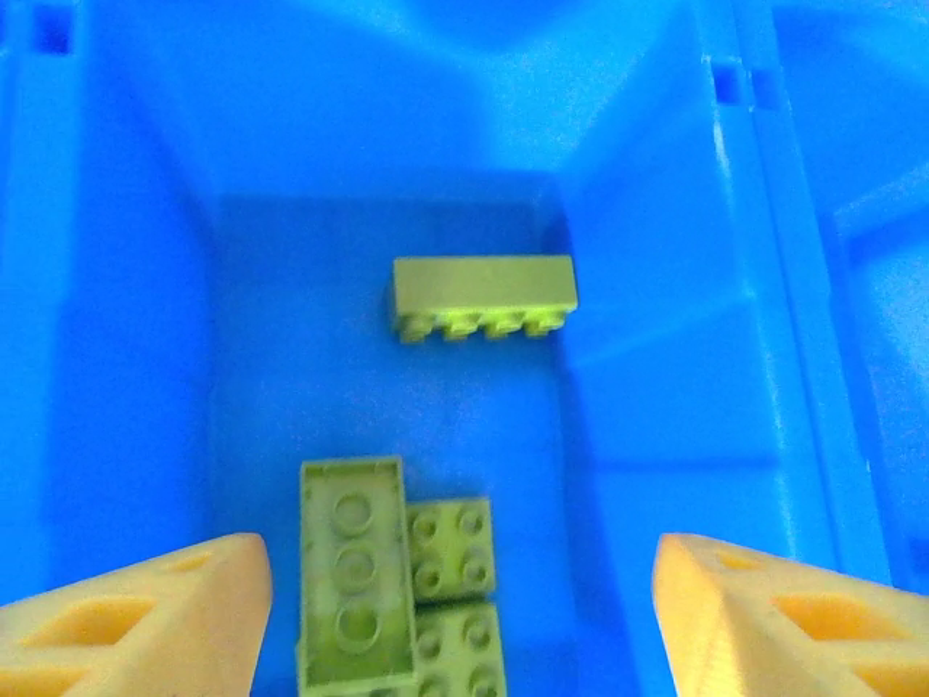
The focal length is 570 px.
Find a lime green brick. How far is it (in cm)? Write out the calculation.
Pixel: (356, 603)
Edge pixels: (303, 579), (410, 575)
Span in the image = √((410 − 303)² + (579 − 575)²) = 107 px
Real span ≈ 3.1 cm
Depth = focal length × real span / span in the image = 570 × 3.1 / 107 = 16.5 cm
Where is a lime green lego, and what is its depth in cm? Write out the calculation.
Pixel: (459, 296)
Edge pixels: (393, 300), (576, 297)
Span in the image = √((576 − 393)² + (300 − 297)²) = 183 px
Real span ≈ 6.4 cm
Depth = focal length × real span / span in the image = 570 × 6.4 / 183 = 19.9 cm
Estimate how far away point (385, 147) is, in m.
0.20
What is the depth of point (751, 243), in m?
0.13
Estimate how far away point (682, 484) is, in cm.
14.9
